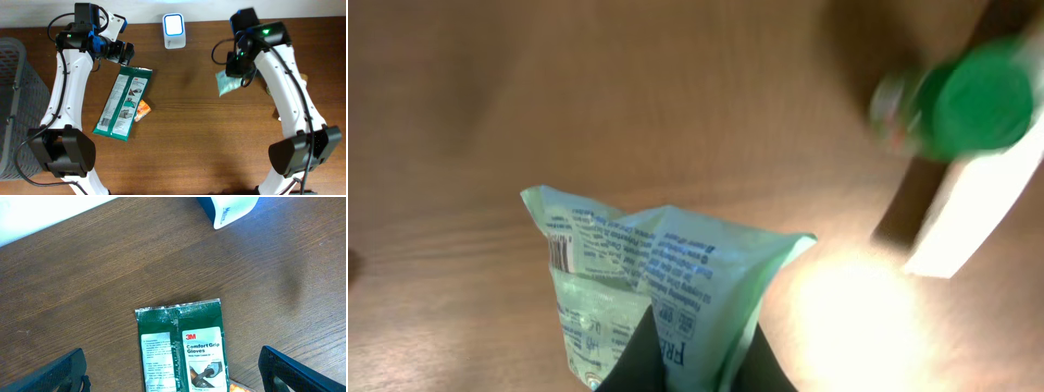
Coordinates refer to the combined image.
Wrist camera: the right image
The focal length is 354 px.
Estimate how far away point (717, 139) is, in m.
0.290
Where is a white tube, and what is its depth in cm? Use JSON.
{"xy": [978, 213], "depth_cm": 28.3}
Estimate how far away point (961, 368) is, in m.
0.354
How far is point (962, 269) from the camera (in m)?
0.328
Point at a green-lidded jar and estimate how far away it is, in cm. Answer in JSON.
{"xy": [974, 96], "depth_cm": 20.8}
